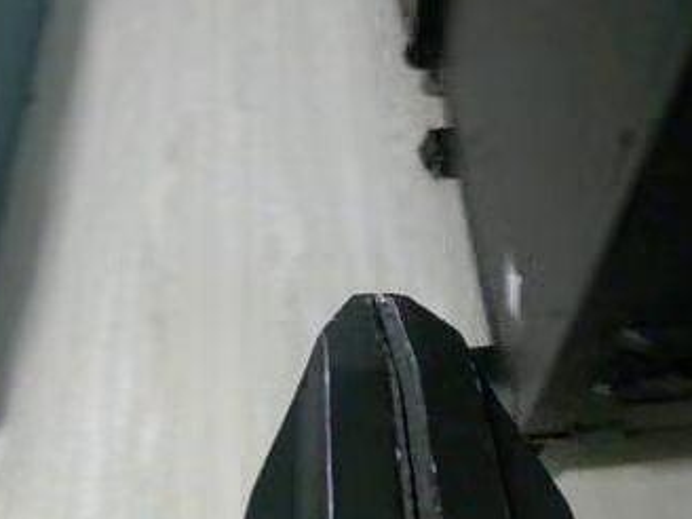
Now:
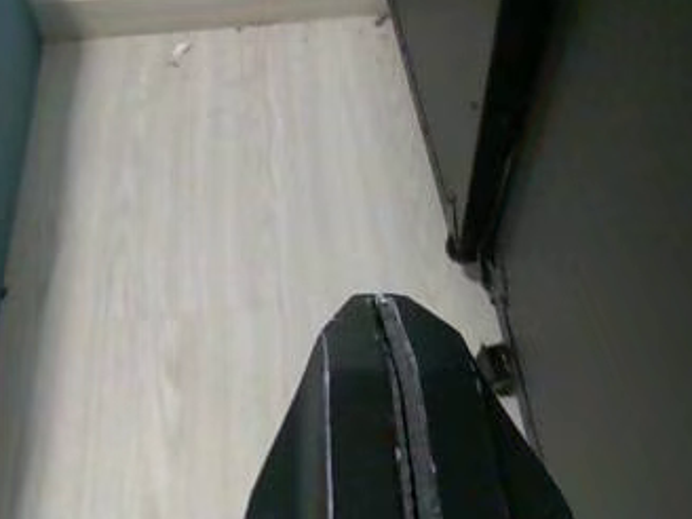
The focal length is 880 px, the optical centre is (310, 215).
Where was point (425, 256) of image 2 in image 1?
[388, 70]
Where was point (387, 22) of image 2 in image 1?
out of view
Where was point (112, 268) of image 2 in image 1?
[122, 84]
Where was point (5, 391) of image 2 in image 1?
[29, 170]
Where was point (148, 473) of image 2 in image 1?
[146, 228]
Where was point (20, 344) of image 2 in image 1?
[42, 137]
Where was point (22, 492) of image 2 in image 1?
[41, 240]
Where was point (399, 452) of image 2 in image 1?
on the gripper
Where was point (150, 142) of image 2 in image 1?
out of view
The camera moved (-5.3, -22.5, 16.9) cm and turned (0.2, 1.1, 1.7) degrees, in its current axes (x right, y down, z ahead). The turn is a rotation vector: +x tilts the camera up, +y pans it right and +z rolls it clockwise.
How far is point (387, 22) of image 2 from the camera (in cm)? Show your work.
Match in image 1: out of view, so can't triangulate
Depth by eye ≈ 124.4 cm
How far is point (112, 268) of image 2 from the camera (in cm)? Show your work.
Match in image 1: (122, 84)
Lens distortion: small
Corrected for the turn = (122, 84) rotated by (-0.2, -1.1, -1.7) degrees = (101, 92)
Shift in y = 92 - 268 = -176 px
Pixels from centre = 92 - 215 = -123 px
Depth = (focal length * move down - pixels from centre * move ahead) / shift = (880 * (-22.5) - (-123) * 16.9) / (-176) = (-19800 - (-2078.7)) / (-176) = -17721.3 / (-176) = 100.7 cm
